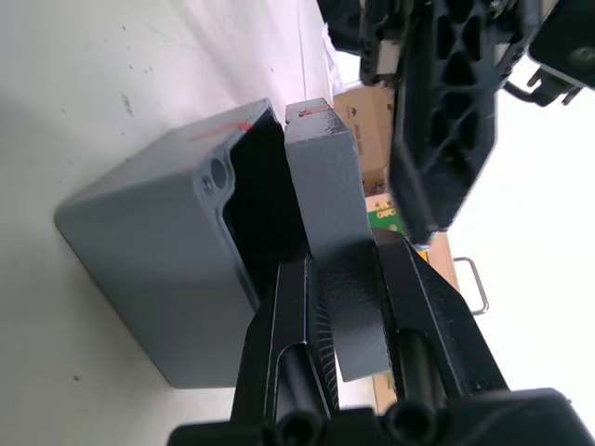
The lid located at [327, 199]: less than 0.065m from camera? No.
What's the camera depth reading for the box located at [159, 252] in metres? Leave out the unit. 0.095
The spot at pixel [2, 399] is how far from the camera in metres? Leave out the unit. 0.082
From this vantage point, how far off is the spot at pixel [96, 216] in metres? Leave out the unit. 0.093
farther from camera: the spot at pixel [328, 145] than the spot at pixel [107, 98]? No.
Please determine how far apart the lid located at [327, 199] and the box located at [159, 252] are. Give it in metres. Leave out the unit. 0.046
